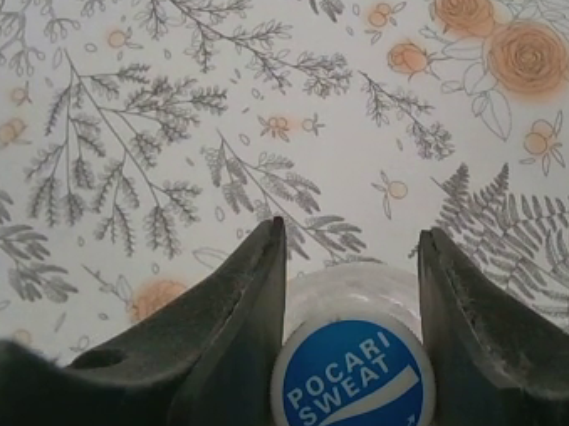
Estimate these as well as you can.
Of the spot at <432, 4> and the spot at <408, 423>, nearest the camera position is the spot at <408, 423>.
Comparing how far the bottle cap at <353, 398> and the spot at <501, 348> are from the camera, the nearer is the spot at <501, 348>.
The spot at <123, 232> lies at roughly 31.3 cm from the camera.
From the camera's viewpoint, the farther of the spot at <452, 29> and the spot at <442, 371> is the spot at <452, 29>.
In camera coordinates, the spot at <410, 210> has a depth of 29.3 cm.
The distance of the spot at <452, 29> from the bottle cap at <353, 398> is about 24.3 cm.
